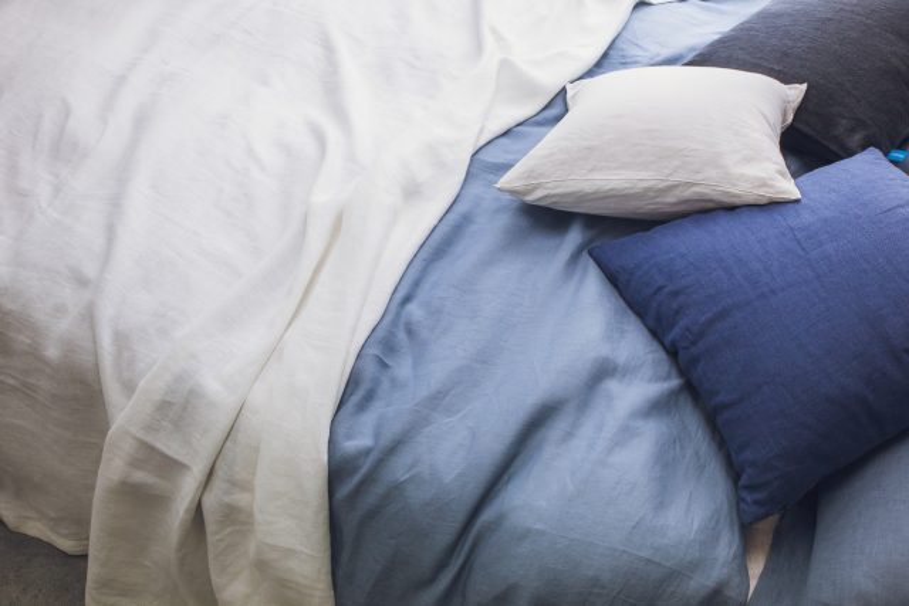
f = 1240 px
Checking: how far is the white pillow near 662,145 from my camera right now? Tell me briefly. I'd say 1.78 m.
